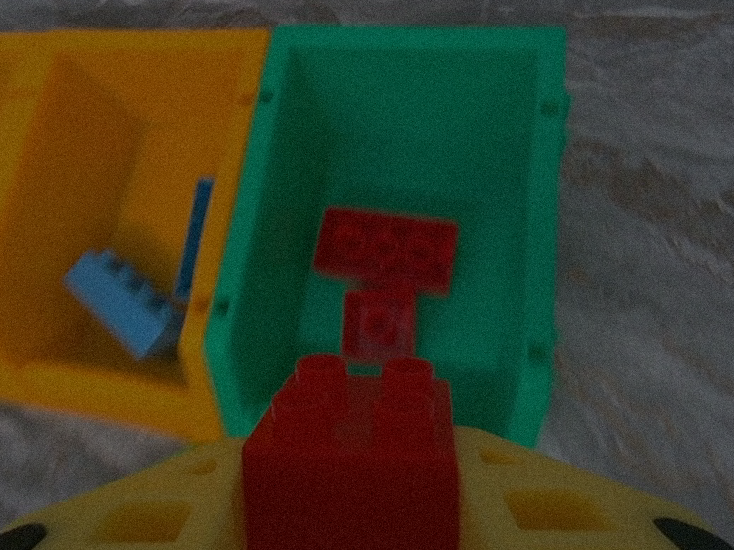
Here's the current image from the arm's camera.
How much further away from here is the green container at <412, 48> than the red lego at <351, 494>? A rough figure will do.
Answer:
14 cm
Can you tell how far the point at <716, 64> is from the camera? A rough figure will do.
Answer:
27 cm
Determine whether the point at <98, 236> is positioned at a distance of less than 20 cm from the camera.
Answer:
No
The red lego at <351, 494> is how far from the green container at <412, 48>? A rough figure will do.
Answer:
19 cm
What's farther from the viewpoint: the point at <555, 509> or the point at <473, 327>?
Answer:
The point at <473, 327>
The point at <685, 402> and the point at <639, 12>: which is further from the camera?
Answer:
The point at <639, 12>
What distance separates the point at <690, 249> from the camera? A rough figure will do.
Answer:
26 cm
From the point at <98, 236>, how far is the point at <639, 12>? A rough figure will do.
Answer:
31 cm
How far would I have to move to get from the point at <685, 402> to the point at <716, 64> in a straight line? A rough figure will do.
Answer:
17 cm
